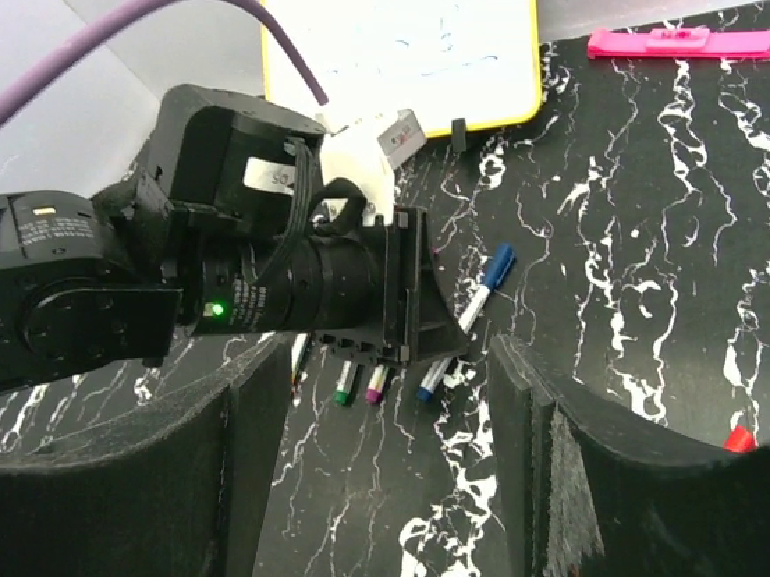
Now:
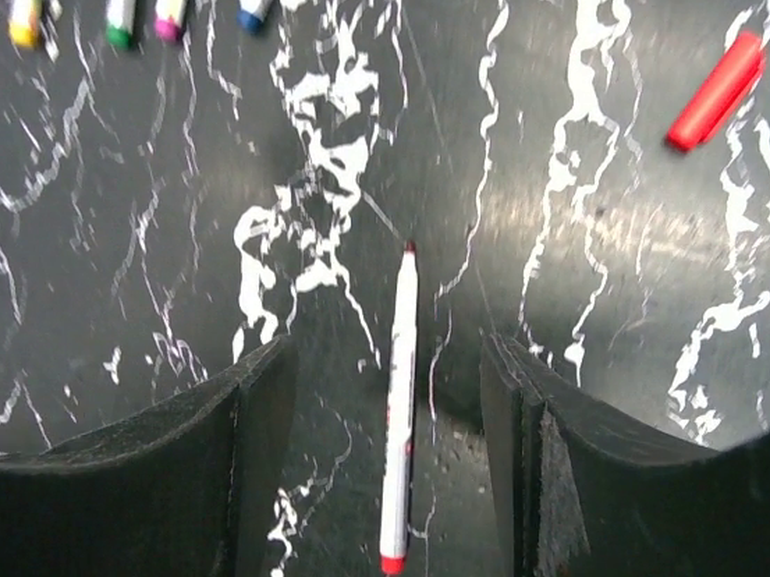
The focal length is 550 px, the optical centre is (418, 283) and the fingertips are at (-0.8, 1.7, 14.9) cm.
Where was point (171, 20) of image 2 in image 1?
[376, 391]
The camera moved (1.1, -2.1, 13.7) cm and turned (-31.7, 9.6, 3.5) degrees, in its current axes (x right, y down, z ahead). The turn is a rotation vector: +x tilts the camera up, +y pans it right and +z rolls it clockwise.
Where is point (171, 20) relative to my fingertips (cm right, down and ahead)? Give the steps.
Same point in image 1: (376, 391)
Lens distortion: small
Corrected for the turn = (376, 391) rotated by (31.7, -9.6, -3.5) degrees = (272, 80)
Shift in x = 272 − 171 = 101 px
Pixels from centre = 272 − 418 = -146 px
Depth = (focal length × move right − pixels from centre × move ahead) / shift = (550 × 1.1 − (-146) × 13.7) / 101 = (605 − (-2000.2)) / 101 = 2605.2 / 101 = 25.8 cm
Right of the camera ≈ -11.7 cm
Down from the camera ≈ -12.5 cm
Offset = (right, down, depth) − fingertips = (-11.7, -12.5, 25.8) − (-0.8, 1.7, 14.9) = (-10.9, -14.2, 10.9) cm
Between the fingers? no
